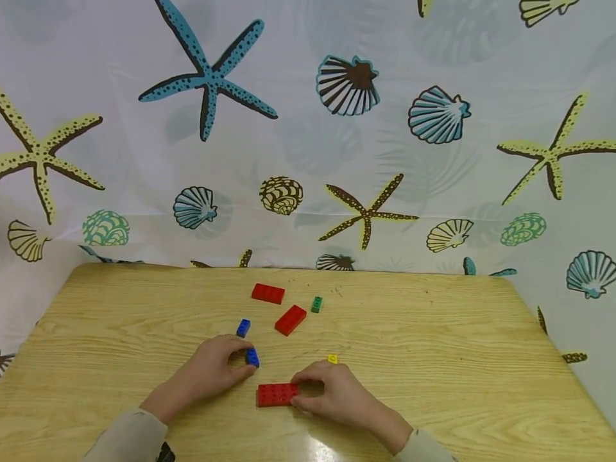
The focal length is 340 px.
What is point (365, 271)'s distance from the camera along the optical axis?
0.816m

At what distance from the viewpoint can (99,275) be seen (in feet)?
2.418

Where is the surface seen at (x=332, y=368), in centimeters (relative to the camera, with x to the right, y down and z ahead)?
(3.6, 22.8, 51.4)

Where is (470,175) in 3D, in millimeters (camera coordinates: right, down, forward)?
(291, -110, 625)

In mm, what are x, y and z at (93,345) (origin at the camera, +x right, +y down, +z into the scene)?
(-384, 227, 597)

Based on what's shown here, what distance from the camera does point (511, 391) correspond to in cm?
61.1

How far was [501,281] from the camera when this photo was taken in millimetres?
822

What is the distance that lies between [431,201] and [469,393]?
0.382m

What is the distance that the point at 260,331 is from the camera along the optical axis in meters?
0.645

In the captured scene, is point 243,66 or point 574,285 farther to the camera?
point 574,285

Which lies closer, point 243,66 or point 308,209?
point 243,66

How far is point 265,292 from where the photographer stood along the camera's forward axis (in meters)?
0.701

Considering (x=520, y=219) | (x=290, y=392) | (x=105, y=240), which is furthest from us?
(x=520, y=219)

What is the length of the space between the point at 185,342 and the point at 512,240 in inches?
27.92

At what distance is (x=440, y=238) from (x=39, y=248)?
31.05 inches

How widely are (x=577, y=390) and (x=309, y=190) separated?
61.8 cm

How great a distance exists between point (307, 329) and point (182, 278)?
0.990 ft

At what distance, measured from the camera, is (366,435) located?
53.1cm

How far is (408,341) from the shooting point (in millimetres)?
668

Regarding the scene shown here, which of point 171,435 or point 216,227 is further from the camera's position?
point 216,227

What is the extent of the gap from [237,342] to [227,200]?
288 millimetres

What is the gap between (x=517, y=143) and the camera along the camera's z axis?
582mm

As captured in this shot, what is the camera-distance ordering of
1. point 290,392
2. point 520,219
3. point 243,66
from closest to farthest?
1. point 243,66
2. point 290,392
3. point 520,219
